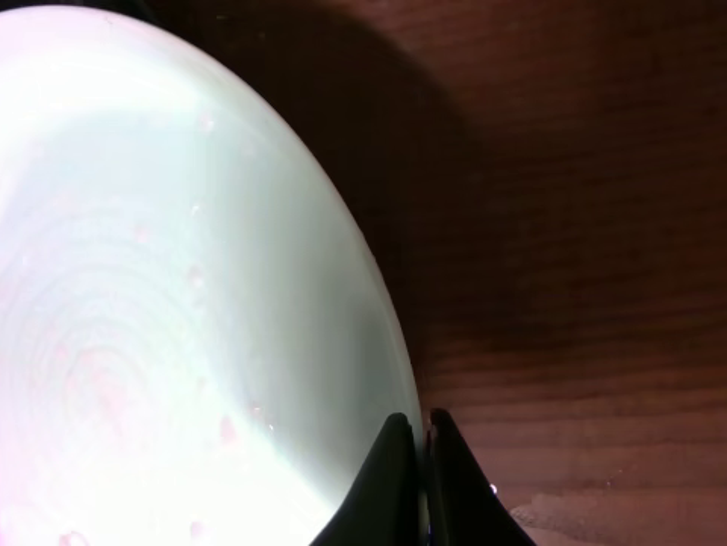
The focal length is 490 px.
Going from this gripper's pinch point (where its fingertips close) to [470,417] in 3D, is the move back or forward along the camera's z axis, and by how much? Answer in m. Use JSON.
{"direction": "forward", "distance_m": 0.041}

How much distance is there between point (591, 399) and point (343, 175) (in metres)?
0.093

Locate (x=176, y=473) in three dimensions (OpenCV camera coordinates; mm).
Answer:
(-47, 51, 128)

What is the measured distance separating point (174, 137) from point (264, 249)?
0.034 m

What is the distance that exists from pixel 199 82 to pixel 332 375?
0.240ft

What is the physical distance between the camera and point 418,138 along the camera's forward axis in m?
0.136

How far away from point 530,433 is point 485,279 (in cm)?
4.4

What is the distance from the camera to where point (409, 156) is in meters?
0.136

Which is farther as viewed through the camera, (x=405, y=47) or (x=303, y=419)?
(x=405, y=47)

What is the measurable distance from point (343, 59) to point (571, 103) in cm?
6.4

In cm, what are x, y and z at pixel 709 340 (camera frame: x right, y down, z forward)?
(9.1, 1.8, 12.1)

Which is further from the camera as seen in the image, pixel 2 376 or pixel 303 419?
pixel 2 376

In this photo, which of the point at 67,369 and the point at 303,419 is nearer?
the point at 303,419

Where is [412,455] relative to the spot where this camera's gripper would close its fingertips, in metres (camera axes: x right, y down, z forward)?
(0.000, -0.004, -0.014)

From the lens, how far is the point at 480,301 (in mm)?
134

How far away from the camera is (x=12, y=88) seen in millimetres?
125

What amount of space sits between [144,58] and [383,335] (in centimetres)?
8.3

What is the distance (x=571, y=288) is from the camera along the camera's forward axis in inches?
5.06

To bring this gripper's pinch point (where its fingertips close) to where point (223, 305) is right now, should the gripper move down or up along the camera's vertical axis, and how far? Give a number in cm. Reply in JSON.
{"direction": "up", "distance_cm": 2.7}

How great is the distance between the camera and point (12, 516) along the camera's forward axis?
5.63 inches

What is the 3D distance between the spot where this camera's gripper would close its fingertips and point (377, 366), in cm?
2.0

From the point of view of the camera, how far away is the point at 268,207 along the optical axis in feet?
0.378

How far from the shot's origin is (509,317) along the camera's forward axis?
0.132 metres

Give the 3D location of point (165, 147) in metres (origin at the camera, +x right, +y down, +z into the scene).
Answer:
(-0.046, -0.030, 0.120)

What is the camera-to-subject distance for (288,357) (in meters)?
0.116
